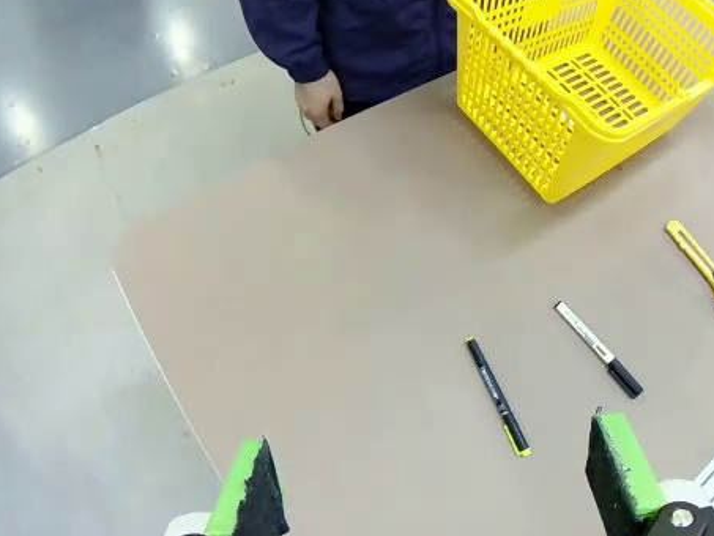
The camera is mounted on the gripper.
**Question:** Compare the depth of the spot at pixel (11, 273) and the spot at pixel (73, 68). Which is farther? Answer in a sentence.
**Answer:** The spot at pixel (73, 68) is further away.

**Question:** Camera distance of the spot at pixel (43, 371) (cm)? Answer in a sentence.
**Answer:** It's 142 centimetres away.

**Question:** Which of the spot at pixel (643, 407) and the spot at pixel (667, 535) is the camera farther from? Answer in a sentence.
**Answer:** It's the spot at pixel (643, 407).

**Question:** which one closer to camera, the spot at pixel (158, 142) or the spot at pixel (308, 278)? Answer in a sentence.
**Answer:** That would be the spot at pixel (308, 278).

